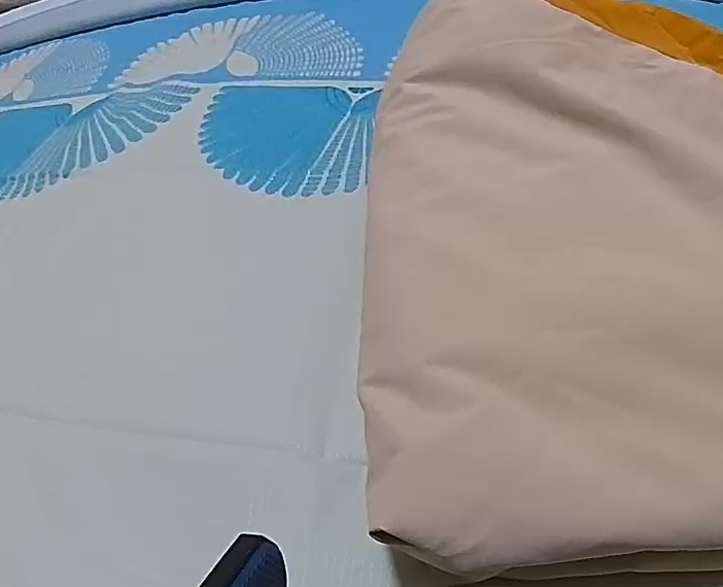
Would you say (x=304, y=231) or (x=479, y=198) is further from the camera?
(x=304, y=231)

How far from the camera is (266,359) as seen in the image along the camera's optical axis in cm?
33.1

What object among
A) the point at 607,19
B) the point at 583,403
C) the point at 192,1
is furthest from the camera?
the point at 192,1

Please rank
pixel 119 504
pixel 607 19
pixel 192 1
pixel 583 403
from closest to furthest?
1. pixel 583 403
2. pixel 119 504
3. pixel 607 19
4. pixel 192 1

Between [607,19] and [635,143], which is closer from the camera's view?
[635,143]

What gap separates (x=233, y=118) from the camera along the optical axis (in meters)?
0.50

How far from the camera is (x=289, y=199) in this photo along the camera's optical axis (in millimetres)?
420

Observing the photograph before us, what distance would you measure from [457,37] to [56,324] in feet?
0.98

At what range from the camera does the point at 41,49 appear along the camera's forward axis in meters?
0.72

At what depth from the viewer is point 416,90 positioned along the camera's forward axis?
352 millimetres

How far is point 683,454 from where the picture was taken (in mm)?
198

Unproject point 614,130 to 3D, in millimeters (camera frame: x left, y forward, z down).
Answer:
(-127, 305, -88)

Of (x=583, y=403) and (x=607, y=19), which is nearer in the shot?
(x=583, y=403)

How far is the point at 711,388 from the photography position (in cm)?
21.2

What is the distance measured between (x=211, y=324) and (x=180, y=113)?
0.25m

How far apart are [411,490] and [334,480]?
82mm

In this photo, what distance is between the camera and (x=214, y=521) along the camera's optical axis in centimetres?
27.1

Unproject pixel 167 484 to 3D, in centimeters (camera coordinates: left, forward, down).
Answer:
(9.7, 28.8, 8.7)

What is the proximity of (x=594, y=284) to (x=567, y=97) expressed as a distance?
0.414ft

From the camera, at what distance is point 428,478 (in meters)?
0.20

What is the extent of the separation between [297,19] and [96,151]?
0.26 metres

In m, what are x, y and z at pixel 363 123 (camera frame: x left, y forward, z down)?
(0.003, 0.473, -0.129)

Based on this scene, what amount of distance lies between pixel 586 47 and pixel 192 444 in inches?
12.10
